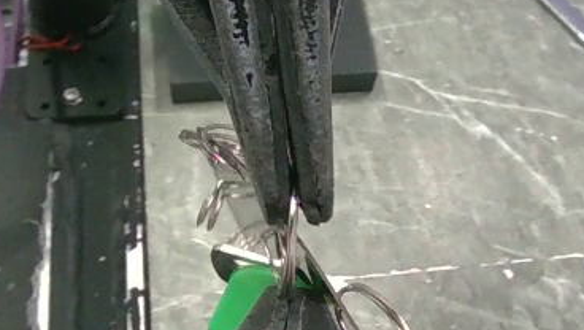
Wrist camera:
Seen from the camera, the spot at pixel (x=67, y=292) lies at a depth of 45.8 cm.
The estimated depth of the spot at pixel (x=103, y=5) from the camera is 53.4 cm.
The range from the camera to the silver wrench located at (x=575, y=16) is 60.9 cm.
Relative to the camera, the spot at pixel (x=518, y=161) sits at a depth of 53.5 cm.
